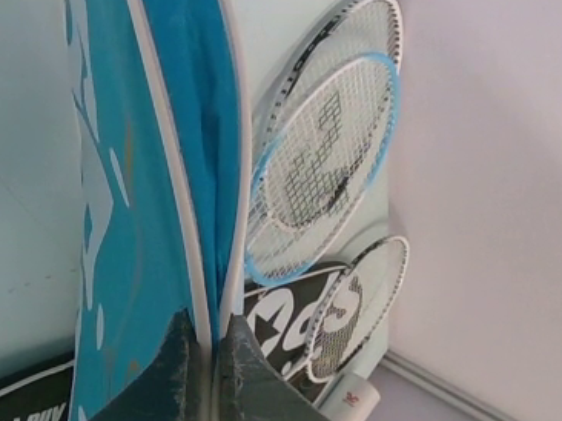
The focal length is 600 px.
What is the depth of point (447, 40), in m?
0.569
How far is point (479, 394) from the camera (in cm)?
102.2
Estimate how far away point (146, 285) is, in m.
0.162
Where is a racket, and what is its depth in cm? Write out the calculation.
Pixel: (320, 163)
Endpoints: (264, 284), (370, 52)
Span in pixels = sqrt((370 - 264)^2 + (284 - 52)^2) = 255 px
True span ≈ 23.2 cm
Depth = focal length * true span / span in pixels = 600 * 23.2 / 255 = 54.6 cm
